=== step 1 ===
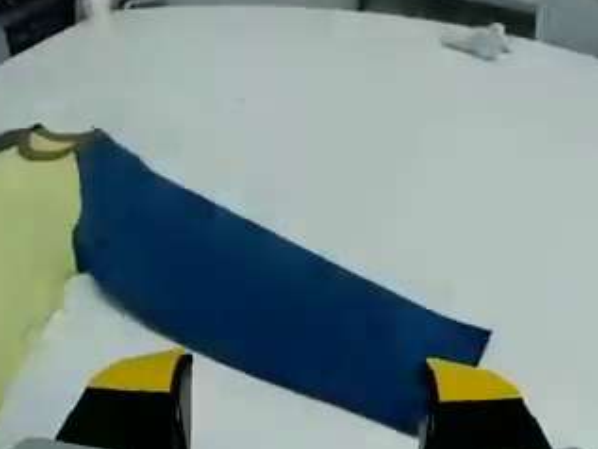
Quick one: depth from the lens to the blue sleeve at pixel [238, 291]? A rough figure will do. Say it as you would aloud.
twenty-eight centimetres

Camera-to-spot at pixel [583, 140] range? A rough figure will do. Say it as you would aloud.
forty-four centimetres

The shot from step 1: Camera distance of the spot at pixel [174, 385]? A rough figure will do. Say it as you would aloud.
nine centimetres

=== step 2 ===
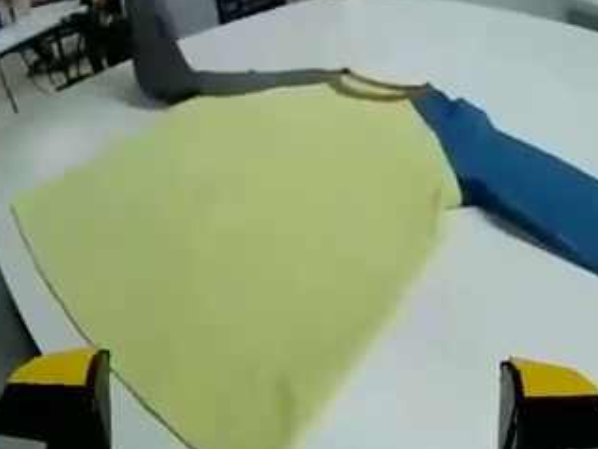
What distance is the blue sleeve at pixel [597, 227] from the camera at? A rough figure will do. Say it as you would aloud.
twenty-five centimetres

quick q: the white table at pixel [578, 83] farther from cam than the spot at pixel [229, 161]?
yep

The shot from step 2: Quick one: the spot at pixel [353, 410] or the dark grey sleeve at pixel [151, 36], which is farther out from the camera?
the dark grey sleeve at pixel [151, 36]

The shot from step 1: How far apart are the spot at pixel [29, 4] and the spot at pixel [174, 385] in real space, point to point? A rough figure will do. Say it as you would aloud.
two hundred fifty-five centimetres

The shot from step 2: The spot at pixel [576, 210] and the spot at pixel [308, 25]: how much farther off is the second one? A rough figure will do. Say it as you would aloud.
fifty centimetres

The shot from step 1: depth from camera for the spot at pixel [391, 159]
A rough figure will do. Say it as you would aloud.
forty-one centimetres

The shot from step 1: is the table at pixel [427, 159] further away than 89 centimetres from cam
nope

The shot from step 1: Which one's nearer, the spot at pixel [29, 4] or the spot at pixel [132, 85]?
the spot at pixel [132, 85]

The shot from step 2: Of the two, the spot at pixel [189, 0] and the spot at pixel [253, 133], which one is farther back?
the spot at pixel [189, 0]

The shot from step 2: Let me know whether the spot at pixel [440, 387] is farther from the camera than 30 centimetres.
nope

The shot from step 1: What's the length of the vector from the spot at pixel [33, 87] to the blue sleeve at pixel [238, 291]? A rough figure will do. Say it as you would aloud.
sixty-two centimetres

